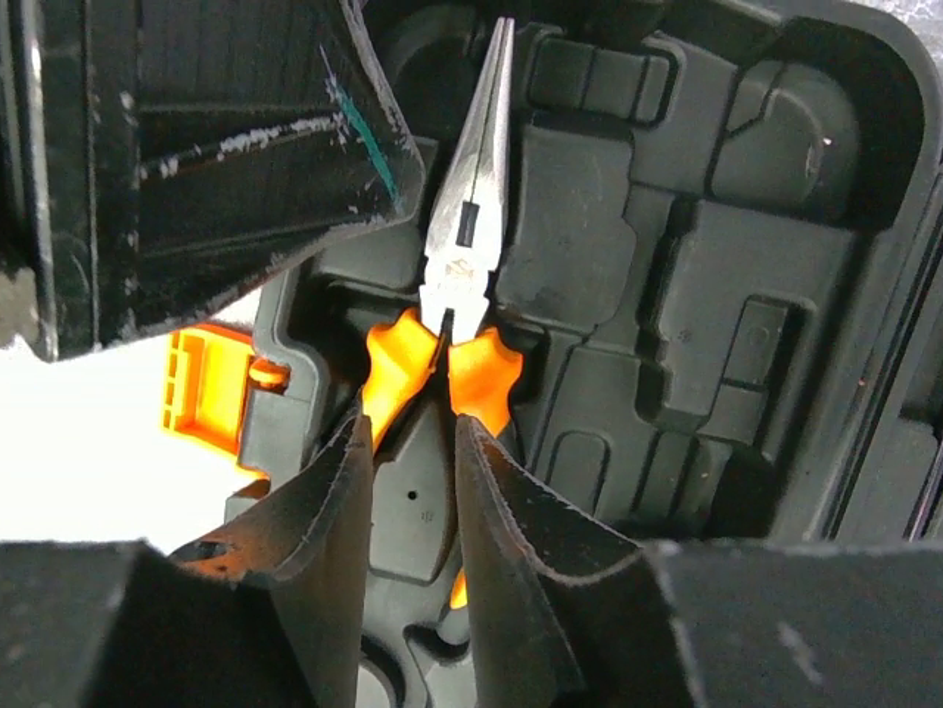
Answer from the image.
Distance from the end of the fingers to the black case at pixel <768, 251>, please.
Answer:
approx. 97 mm
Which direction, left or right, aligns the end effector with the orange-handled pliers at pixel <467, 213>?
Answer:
right
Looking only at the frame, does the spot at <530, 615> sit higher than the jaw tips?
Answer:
no
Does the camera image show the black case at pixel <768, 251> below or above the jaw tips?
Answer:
above
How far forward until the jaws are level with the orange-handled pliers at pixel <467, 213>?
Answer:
approx. 48 mm
